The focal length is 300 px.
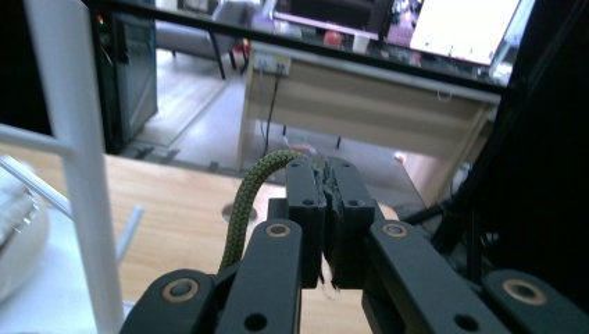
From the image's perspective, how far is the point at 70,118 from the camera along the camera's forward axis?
0.14m

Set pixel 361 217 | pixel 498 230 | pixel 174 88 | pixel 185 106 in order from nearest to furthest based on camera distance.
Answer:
pixel 361 217
pixel 498 230
pixel 185 106
pixel 174 88

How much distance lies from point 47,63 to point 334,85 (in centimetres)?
143.2

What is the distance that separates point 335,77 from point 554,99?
846mm

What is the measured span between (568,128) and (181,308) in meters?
1.42

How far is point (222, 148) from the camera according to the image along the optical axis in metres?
1.98

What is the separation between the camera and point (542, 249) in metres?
1.16

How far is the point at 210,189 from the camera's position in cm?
46.0

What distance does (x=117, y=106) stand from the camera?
150.3 centimetres

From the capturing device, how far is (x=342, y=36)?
1.56 m

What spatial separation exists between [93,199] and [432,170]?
1.94m

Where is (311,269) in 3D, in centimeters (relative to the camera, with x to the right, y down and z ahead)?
(0.5, 2.8, 8.3)

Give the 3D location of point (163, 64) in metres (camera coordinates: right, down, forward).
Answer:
(-1.434, -1.118, 3.301)

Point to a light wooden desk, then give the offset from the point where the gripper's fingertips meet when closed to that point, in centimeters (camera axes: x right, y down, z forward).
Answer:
[361,113], offset (34.1, -28.0, 144.4)

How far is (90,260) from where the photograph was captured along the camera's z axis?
0.613 feet

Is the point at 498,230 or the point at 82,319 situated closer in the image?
the point at 82,319

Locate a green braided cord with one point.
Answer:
[253, 195]

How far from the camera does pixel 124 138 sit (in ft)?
5.44

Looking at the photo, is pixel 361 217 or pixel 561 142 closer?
pixel 361 217
